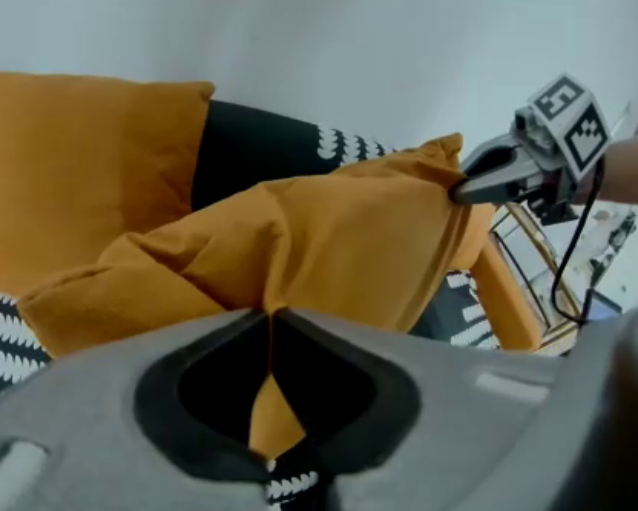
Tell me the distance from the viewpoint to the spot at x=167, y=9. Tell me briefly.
176 millimeters or so.
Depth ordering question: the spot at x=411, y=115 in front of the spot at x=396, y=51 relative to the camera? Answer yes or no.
no
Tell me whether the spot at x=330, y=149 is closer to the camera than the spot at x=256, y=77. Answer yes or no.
no
